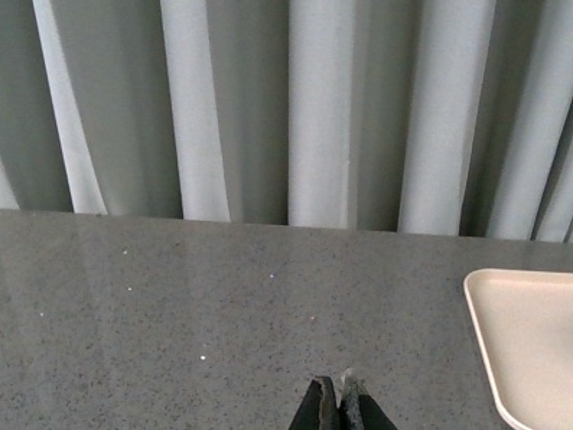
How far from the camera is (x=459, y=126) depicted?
2.005ft

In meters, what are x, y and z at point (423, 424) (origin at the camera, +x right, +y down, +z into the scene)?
(0.099, 0.151, 0.401)

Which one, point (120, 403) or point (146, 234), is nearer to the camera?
point (120, 403)

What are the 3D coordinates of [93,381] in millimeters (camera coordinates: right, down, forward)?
(-152, 131, 439)

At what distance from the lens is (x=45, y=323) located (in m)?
0.508

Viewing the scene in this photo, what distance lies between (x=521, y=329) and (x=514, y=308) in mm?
34

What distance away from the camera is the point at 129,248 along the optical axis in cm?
63.9

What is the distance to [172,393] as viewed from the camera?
427 mm

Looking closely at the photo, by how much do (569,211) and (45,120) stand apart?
2.006 ft

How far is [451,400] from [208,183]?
1.224 feet

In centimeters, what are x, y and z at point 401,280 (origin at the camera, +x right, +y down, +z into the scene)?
(11.7, 6.7, 58.4)

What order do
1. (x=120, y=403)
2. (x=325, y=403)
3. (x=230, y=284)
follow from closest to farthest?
(x=325, y=403)
(x=120, y=403)
(x=230, y=284)

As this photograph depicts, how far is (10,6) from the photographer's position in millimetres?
617

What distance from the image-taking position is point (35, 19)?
2.039ft

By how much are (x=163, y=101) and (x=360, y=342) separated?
0.361m

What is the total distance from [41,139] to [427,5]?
0.460 m

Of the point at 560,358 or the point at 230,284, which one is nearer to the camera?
the point at 560,358

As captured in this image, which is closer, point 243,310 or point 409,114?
point 243,310

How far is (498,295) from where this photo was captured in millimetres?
561

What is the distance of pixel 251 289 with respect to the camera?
56.3cm

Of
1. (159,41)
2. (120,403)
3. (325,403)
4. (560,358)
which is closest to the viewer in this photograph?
(325,403)

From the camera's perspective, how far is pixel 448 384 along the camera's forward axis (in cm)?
44.1

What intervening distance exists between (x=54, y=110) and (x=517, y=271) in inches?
20.41
